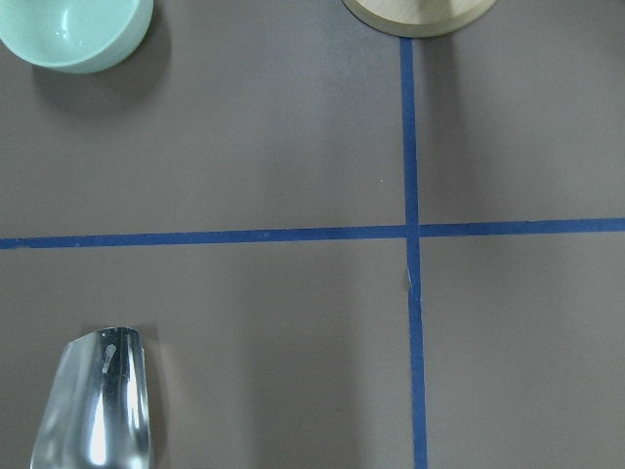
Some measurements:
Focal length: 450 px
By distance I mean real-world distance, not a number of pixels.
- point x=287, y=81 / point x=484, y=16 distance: 0.167 metres
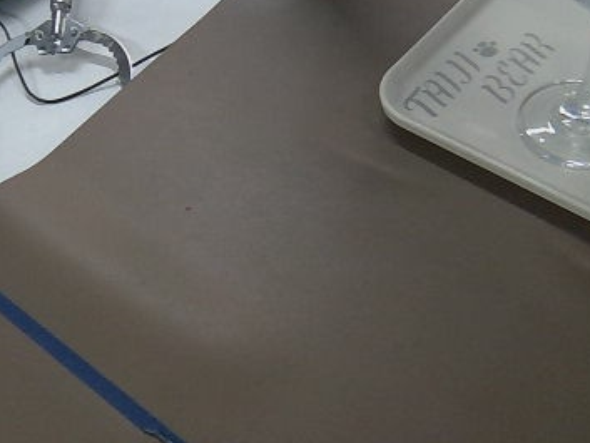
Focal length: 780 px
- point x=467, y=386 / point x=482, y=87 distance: 0.212 metres
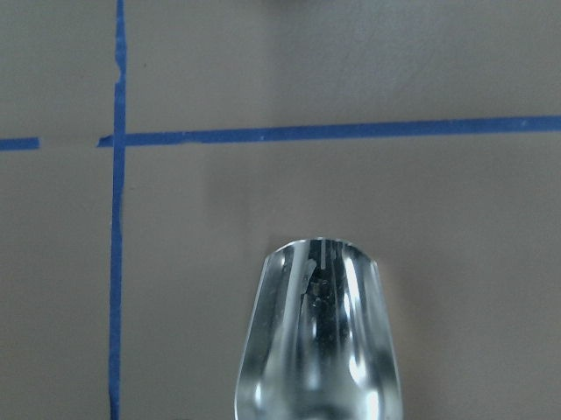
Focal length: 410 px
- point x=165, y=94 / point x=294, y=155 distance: 0.111 metres
